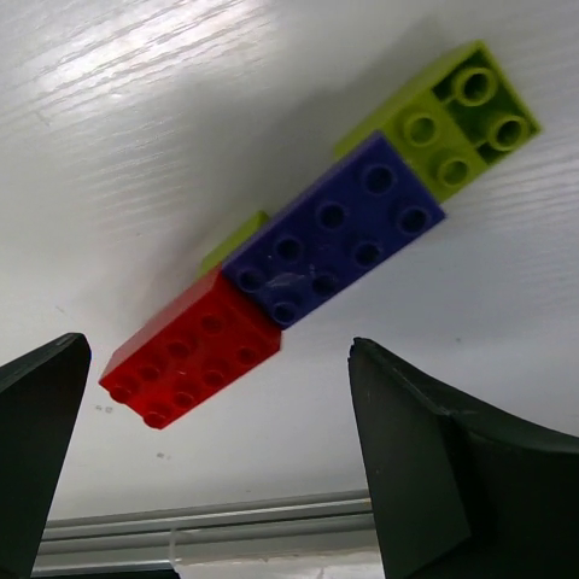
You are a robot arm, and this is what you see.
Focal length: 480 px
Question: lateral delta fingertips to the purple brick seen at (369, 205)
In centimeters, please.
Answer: Right: 4 centimeters.

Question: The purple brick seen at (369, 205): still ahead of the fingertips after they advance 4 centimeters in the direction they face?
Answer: No.

